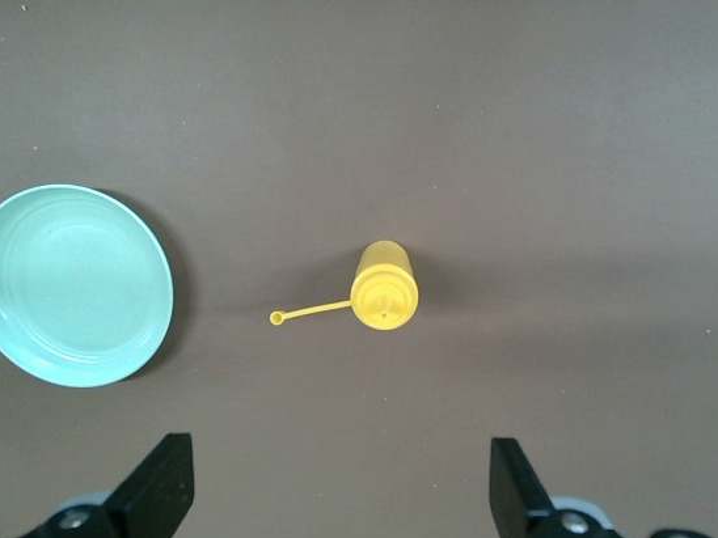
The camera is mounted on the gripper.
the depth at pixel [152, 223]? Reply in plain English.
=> Along the camera's viewing axis, pixel [152, 223] is 50.1 centimeters out.
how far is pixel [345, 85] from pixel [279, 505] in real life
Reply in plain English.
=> Going straight from pixel [279, 505] to pixel [345, 85] covers 43.9 centimeters.
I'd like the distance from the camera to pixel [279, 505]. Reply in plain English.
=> The distance between the lens and pixel [279, 505] is 54.9 centimeters.
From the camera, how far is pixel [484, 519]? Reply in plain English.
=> Measured from the camera, pixel [484, 519] is 53.6 centimeters away.
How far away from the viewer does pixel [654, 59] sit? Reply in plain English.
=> The depth of pixel [654, 59] is 44.0 centimeters.
